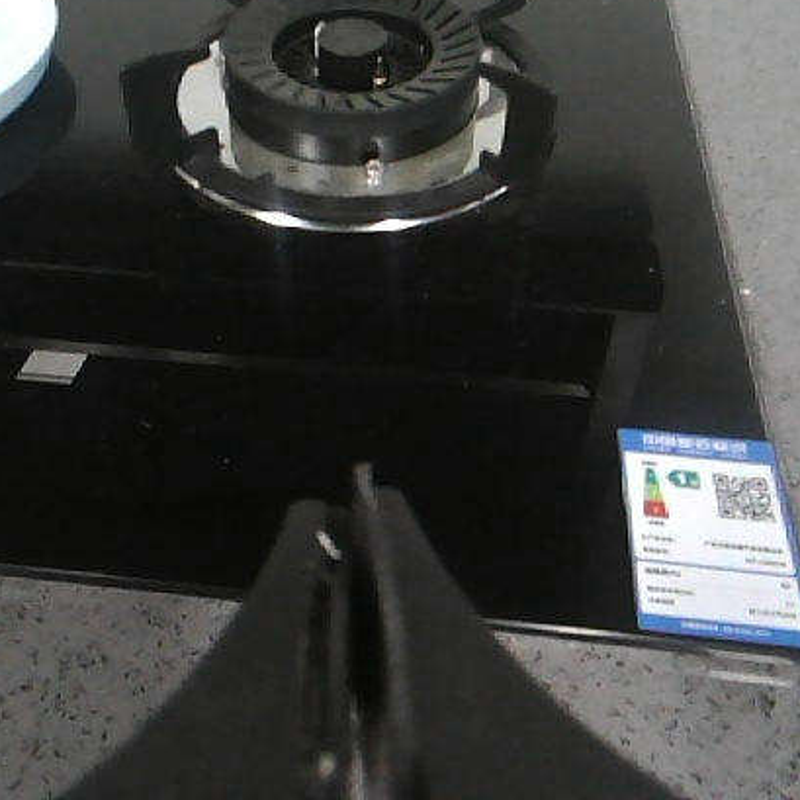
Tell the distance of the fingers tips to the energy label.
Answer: 19 centimetres in a straight line.
